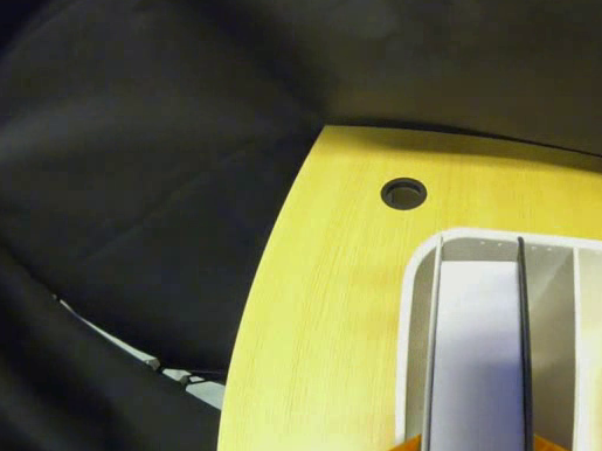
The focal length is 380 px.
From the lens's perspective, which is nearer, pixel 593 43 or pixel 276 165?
pixel 593 43

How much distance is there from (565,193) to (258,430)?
46.4 centimetres

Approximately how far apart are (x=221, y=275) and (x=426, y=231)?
1.081 ft

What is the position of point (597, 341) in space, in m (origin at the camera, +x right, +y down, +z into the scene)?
(0.244, 0.111, 0.227)

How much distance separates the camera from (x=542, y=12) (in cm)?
22.4

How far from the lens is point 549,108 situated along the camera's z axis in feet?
1.062

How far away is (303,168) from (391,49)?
0.204 metres

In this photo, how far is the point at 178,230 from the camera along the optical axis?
520 millimetres

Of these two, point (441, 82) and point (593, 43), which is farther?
point (441, 82)

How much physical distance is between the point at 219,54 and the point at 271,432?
1.376ft

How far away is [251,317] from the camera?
0.359 meters

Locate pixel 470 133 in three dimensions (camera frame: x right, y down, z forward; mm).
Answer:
(205, -141, 436)

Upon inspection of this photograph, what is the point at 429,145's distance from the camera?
47.4cm

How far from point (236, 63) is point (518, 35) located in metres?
0.293

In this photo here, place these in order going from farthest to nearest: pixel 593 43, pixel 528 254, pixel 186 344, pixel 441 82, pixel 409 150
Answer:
1. pixel 186 344
2. pixel 409 150
3. pixel 441 82
4. pixel 593 43
5. pixel 528 254

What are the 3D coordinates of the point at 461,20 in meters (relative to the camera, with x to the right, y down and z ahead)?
(0.111, -0.213, 0.269)

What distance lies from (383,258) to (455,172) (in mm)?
169

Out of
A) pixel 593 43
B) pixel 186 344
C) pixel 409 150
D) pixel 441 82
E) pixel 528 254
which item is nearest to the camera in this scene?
pixel 528 254

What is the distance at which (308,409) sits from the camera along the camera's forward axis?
0.286 meters

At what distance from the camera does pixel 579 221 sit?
1.171ft

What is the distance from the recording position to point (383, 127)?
0.509 metres

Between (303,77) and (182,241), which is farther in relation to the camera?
(182,241)

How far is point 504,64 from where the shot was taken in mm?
297
